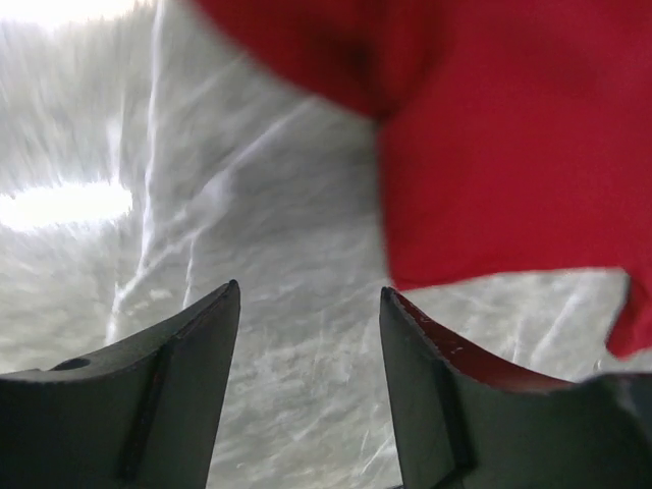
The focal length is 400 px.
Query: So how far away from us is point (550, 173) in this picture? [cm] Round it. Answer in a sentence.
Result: The z-distance from the camera to point (550, 173) is 22 cm.
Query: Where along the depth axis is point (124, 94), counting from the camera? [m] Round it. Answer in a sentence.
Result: The estimated depth of point (124, 94) from the camera is 0.14 m.
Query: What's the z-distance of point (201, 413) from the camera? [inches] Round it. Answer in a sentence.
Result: The estimated depth of point (201, 413) from the camera is 4 in.
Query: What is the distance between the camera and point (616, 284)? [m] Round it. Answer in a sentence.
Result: From where the picture was taken, point (616, 284) is about 0.29 m away.
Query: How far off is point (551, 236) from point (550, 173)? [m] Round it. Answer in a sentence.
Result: Measured point to point, point (550, 173) and point (551, 236) are 0.04 m apart.
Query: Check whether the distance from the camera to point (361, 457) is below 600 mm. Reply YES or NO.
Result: YES
